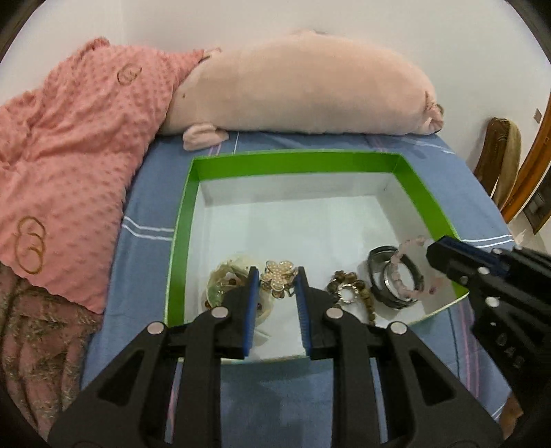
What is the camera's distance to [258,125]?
0.365m

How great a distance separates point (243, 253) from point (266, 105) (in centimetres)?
25.9

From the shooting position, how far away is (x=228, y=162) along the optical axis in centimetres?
23.3

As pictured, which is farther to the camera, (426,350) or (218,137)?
(218,137)

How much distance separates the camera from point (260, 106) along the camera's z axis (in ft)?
1.100

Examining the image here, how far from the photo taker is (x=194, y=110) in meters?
0.340

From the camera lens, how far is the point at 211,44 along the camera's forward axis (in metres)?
0.400

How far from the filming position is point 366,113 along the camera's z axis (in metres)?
0.344

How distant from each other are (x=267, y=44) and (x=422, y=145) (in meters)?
0.449

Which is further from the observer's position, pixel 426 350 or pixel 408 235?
pixel 408 235

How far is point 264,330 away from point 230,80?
39.1cm

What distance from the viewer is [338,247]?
0.240 metres

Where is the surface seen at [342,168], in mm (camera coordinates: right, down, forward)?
(85, -65, 256)

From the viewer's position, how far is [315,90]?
12.47 inches

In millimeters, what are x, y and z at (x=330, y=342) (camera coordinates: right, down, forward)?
(20, 45, 67)

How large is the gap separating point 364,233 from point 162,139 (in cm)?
42.5

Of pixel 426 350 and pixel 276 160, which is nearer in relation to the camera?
pixel 426 350

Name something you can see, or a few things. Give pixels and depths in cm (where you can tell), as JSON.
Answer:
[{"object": "pink dotted blanket", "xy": [76, 155]}, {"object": "pearl flower brooch", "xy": [278, 277], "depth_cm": 11.7}, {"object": "long pink plush pillow", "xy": [310, 86], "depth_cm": 31.5}, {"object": "brown bead ornament", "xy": [348, 286], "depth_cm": 20.4}, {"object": "blue striped sheet", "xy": [148, 214], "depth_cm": 26.4}, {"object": "bracelet", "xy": [410, 246]}]
